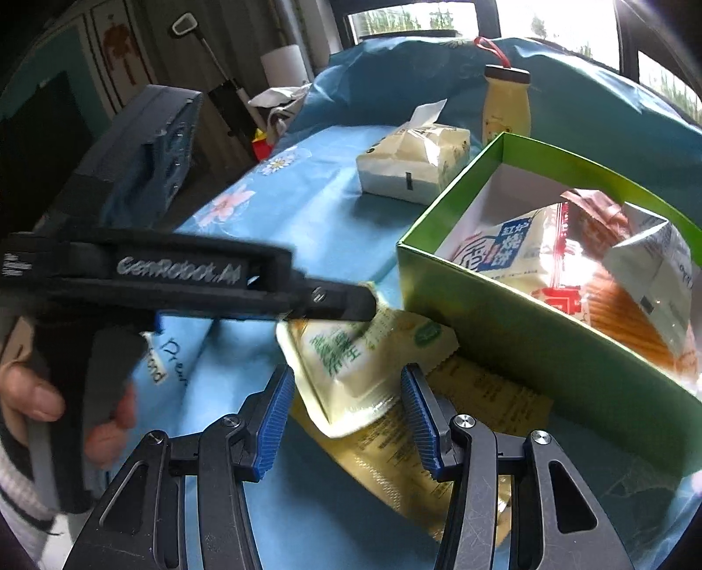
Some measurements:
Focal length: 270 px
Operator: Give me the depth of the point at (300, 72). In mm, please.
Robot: 782
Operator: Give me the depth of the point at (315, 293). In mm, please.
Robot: 108
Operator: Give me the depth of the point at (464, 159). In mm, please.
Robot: 260
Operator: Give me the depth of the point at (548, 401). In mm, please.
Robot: 105
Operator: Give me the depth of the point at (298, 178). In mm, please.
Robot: 331
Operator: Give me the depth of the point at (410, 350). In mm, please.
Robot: 124
